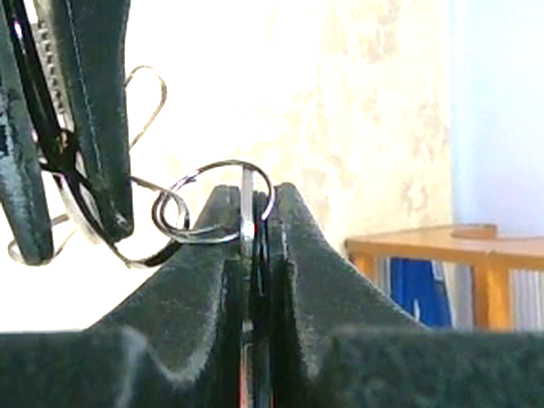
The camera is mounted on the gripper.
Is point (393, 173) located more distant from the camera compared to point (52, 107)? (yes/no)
Yes
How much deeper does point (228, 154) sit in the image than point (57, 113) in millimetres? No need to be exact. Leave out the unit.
468
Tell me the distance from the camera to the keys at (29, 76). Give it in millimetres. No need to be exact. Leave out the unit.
111
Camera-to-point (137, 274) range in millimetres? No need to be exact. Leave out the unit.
540
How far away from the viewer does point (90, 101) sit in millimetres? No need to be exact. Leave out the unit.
111
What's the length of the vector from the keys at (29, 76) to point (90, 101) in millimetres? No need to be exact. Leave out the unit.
10
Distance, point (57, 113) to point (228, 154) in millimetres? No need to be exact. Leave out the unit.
469
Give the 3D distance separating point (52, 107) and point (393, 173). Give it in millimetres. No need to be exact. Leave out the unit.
611
